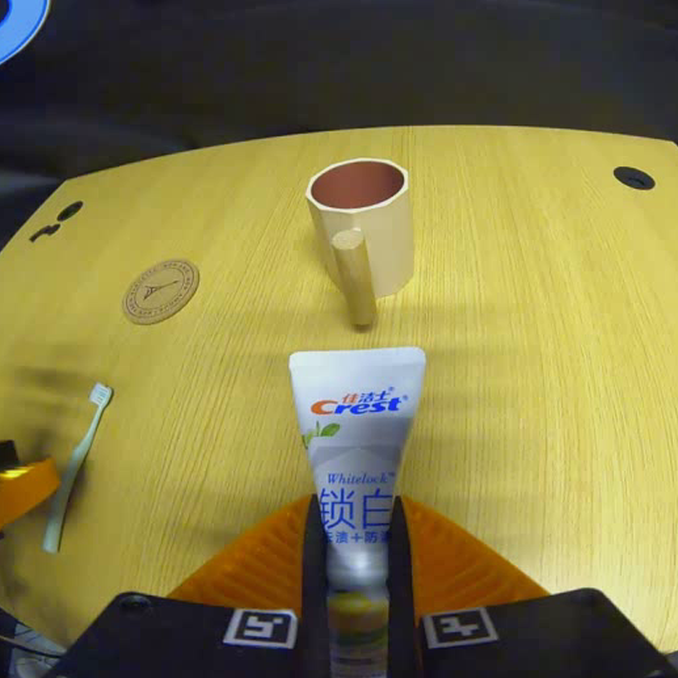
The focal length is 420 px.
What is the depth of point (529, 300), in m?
0.325
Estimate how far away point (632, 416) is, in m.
0.246
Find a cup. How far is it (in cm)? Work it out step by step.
Pixel: (358, 189)
Endpoints: (316, 231), (412, 224)
Size in pixels = √((412 − 316)² + (231 − 224)²) = 96 px
Physical size ≈ 7.2 cm
Distance from the camera = focal length × physical size / size in pixels = 420 × 7.2 / 96 = 31.5 cm
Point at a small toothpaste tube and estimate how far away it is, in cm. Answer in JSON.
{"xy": [358, 438], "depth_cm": 13.3}
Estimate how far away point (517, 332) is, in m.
0.309
